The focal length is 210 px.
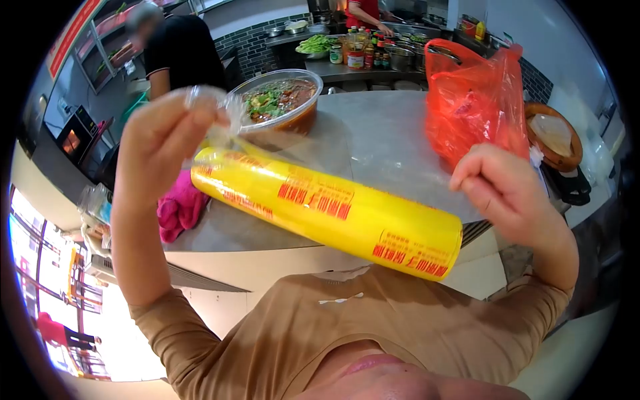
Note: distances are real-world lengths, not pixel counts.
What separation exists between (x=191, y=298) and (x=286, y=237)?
1.63 m

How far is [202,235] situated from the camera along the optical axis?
1.084ft

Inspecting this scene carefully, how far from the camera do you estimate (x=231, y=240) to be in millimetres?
320

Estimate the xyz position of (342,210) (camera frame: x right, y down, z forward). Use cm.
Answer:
(2.2, 0.8, 22.3)

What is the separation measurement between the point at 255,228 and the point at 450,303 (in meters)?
0.31

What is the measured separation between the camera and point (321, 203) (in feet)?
0.76

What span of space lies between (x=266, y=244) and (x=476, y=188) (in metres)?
0.29

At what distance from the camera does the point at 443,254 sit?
18.7 cm

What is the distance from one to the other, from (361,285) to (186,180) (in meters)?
0.36

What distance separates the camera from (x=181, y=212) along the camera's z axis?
12.54 inches

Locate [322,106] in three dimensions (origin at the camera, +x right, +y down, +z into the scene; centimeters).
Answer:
(0.1, -23.9, 46.1)

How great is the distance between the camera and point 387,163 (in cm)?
35.3

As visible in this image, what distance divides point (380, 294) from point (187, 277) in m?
1.09

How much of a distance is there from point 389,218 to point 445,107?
0.28 metres

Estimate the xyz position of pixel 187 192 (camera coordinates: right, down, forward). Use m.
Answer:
(-0.248, -0.021, 0.320)

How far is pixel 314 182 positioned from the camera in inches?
9.40

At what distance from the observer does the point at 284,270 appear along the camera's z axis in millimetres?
1668

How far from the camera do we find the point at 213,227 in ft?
1.10
